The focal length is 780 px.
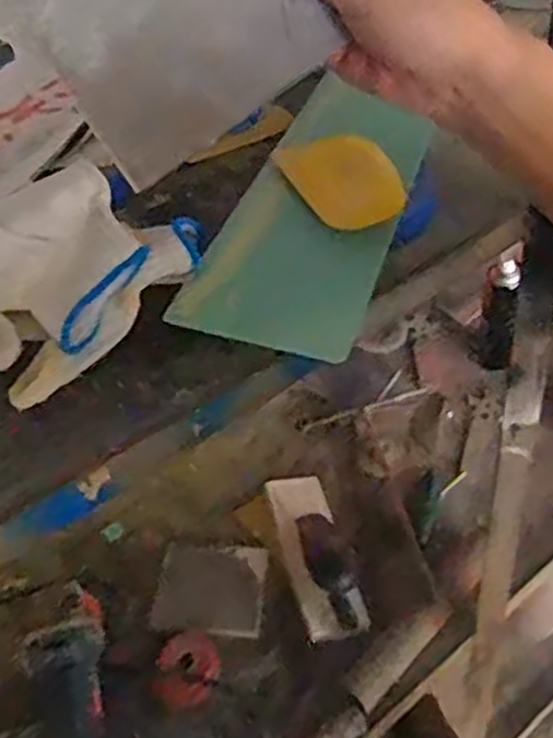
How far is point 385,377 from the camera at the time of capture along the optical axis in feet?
3.651

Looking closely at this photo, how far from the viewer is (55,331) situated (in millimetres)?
431

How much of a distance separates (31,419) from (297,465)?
64.5cm

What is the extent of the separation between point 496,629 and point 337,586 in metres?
0.660

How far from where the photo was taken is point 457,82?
309mm

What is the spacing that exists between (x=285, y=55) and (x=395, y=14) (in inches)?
1.92

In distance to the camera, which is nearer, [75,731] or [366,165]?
[366,165]

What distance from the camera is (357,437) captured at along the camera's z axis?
1056 millimetres

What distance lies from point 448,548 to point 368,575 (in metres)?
0.105

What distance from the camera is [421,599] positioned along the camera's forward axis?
92.3 centimetres

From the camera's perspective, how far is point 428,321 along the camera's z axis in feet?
3.924

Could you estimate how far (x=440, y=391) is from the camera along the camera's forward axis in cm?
109.4

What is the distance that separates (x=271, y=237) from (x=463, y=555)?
617 mm

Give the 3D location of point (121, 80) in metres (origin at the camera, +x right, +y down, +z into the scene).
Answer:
(-0.060, -0.112, 0.286)

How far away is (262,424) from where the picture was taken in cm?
105.8

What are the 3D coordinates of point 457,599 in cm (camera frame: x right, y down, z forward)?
(20.3, 24.8, 92.3)

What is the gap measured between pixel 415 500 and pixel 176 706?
358mm

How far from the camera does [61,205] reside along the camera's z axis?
1.384ft

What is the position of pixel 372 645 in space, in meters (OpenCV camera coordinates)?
(0.103, 0.283, 0.886)
